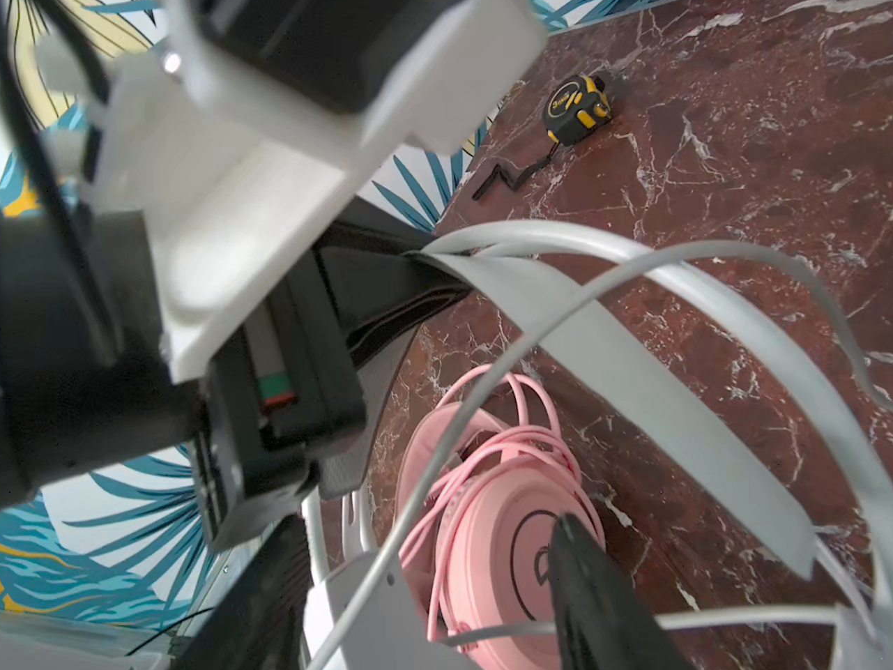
Query: To make the pink headphones at pixel (475, 569) as far from the camera as the tape measure at pixel (578, 108), which way would the pink headphones at pixel (475, 569) need to move, toward the camera or away from the camera?
a: away from the camera
b: toward the camera
Result: a
Query: Sorting objects by depth in ascending order, with depth measured from the camera, which comes first, the tape measure at pixel (578, 108) or the pink headphones at pixel (475, 569)?
a: the pink headphones
b: the tape measure
Result: a
